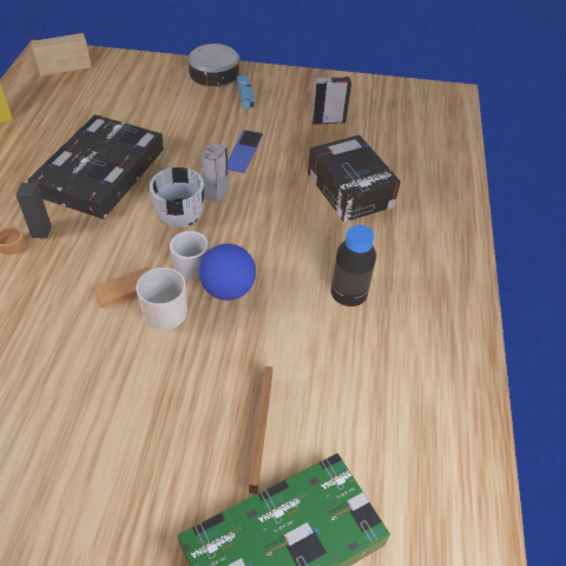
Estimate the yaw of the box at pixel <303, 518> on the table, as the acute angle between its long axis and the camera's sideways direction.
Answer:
29 deg
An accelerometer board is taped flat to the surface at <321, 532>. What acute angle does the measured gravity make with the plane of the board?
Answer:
90 deg
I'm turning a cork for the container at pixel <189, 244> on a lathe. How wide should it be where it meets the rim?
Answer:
39 mm
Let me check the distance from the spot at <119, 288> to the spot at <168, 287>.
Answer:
59 mm
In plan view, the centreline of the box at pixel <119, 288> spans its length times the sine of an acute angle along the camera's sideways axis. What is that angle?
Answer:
59 deg
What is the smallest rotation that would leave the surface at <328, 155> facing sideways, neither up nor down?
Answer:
90 deg
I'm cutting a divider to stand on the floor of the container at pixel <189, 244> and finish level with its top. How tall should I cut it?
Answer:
38 mm
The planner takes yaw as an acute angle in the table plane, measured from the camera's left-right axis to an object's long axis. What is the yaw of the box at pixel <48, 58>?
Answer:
21 deg
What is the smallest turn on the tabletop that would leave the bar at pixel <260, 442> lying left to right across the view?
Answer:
84 deg
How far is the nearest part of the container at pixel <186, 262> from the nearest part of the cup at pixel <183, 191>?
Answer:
45 mm
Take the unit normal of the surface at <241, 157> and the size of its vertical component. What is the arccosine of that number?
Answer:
0 deg
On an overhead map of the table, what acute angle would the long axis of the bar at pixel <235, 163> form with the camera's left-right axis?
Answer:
75 deg
